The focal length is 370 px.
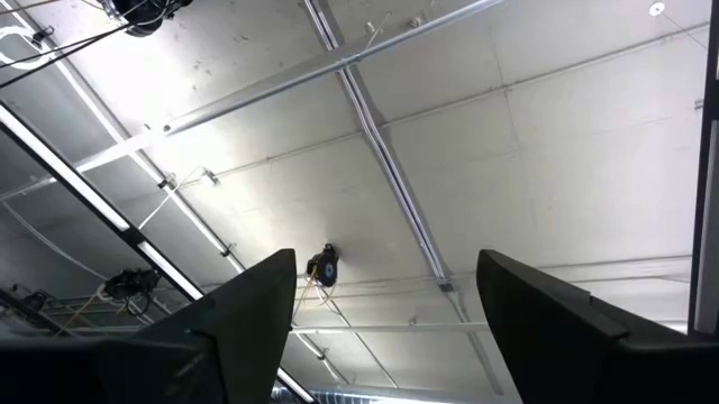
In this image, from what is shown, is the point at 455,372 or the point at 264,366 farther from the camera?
the point at 455,372

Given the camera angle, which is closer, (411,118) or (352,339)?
(411,118)

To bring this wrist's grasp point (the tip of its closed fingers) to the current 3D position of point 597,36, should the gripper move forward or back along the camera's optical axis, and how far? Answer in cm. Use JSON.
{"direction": "forward", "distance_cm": 146.9}

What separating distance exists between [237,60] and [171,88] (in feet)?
1.794

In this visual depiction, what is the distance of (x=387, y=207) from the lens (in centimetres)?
247.8

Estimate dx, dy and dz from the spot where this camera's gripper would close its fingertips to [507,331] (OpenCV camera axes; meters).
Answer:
(0.027, 0.013, -0.017)

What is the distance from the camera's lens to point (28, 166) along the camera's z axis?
2.984 meters

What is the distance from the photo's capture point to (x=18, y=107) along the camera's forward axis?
2.632 meters

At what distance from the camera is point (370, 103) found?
205.3 cm

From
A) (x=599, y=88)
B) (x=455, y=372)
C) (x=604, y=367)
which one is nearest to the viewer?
(x=604, y=367)

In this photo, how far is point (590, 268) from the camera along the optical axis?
231.5 cm

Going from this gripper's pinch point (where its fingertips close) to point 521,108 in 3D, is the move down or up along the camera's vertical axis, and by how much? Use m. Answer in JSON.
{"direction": "up", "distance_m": 0.514}

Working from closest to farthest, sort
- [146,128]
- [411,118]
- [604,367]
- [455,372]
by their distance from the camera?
[604,367]
[411,118]
[146,128]
[455,372]

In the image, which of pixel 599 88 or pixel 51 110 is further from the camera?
pixel 51 110

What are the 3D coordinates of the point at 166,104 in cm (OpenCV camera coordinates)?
(-125.7, -64.9, 232.9)

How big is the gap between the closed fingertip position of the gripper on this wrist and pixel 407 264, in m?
2.722

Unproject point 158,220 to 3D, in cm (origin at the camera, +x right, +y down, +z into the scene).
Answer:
(-179.8, 13.4, 320.5)

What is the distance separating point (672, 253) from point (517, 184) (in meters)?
0.990

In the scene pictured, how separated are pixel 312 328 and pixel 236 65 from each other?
8.741 feet

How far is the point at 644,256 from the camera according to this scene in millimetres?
2157

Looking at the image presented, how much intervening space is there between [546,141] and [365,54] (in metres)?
1.047

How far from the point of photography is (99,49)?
7.241ft

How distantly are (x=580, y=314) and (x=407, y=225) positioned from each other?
2475 millimetres

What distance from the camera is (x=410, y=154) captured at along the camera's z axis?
2.174 metres

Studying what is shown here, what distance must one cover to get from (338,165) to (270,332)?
7.581 ft

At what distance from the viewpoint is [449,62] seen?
5.912ft

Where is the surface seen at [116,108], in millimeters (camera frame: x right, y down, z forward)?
(-1674, -663, 2455)
